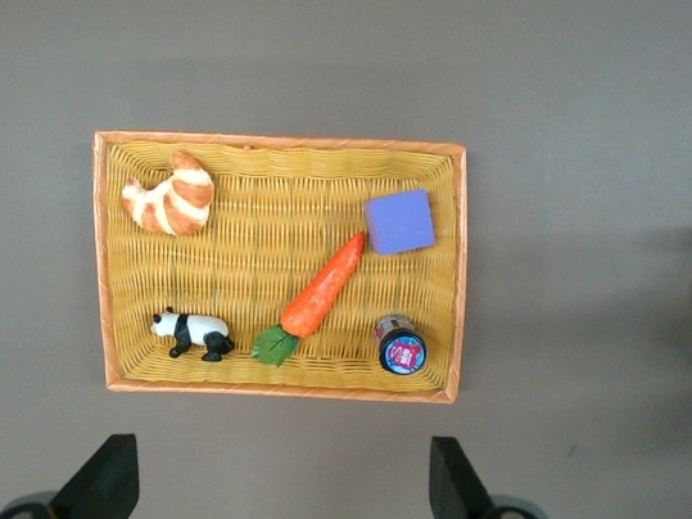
Input: how far is the yellow woven tray seen at column 261, row 252 in front of gripper along the direction its pointing
Measure in cm.
Output: 43.6 cm
Input: Could you work out how far sideways the hand must move to line up with the yellow woven tray seen at column 261, row 252, in cm?
Output: Left 5.4 cm
